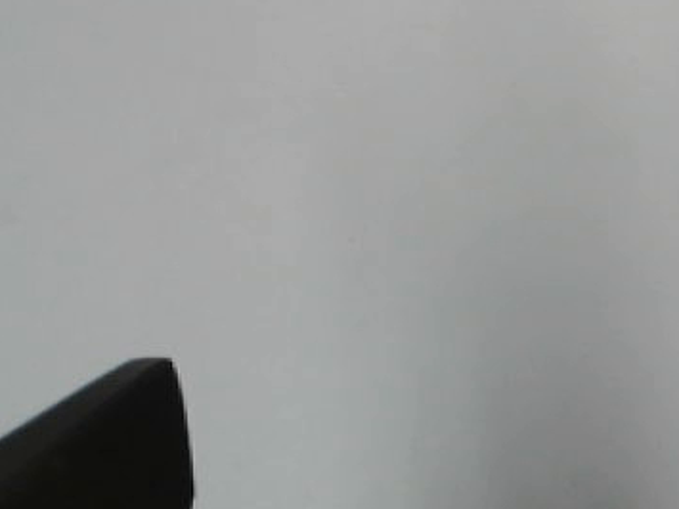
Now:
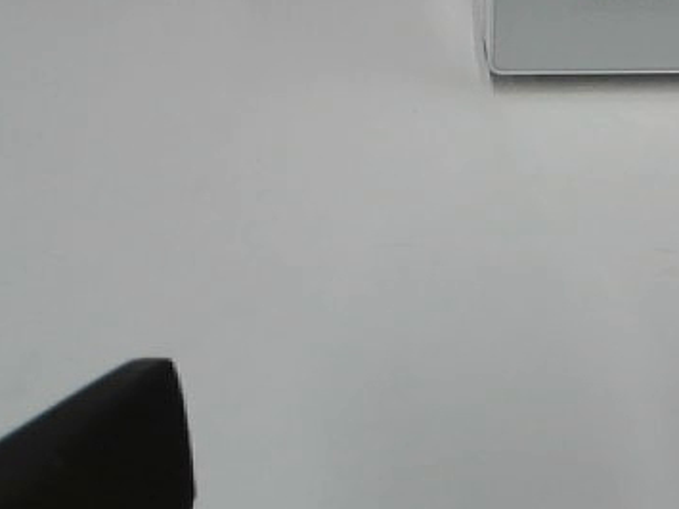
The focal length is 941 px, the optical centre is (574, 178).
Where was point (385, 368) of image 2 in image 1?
[401, 179]
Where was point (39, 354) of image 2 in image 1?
[10, 180]
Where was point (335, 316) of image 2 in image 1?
[338, 120]
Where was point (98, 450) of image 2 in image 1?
on the gripper
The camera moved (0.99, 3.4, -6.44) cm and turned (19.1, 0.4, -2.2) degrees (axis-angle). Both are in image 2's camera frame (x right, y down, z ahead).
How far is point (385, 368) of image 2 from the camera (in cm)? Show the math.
In image 1: (401, 179)
Lens distortion: small
Corrected for the turn = (401, 179) rotated by (-19.1, -0.4, 2.2) degrees = (378, 498)
Shift in y = 498 − 368 = 130 px
Pixels from centre = 498 − 178 = 320 px
Depth = (focal length × move down − pixels from centre × move ahead) ÷ shift = (941 × 3.4 − 320 × (-6.44)) ÷ 130 = (3199.4 − (-2060.8)) ÷ 130 = 5260.2 ÷ 130 = 40.5 cm
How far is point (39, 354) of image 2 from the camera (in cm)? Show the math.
In image 1: (10, 180)
Lens distortion: too large to triangulate
Estimated depth ≈ 39.3 cm
